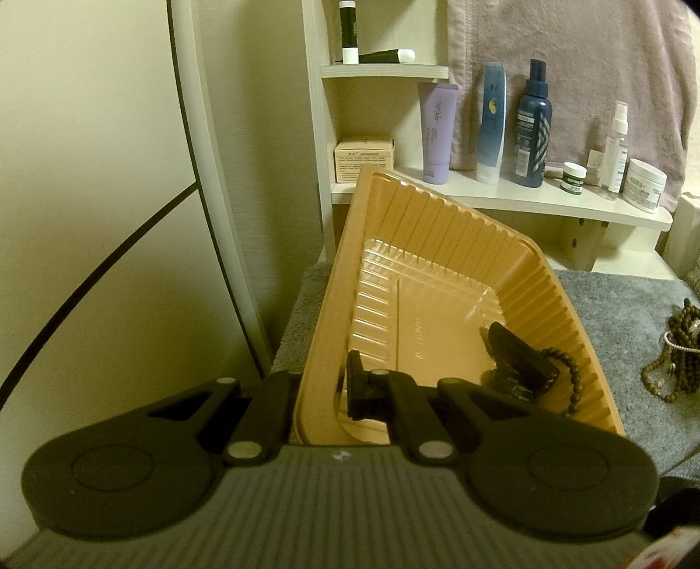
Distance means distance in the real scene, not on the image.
Any idea how far the spot at <606, 249> is from the spot at <291, 270>?
511mm
If you measured from the camera, would the spot at <554, 356> or the spot at <199, 326> be closer?
the spot at <554, 356>
Give the pixel coordinates of an orange tray.
<438, 228>
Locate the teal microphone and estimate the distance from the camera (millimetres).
no teal microphone in view
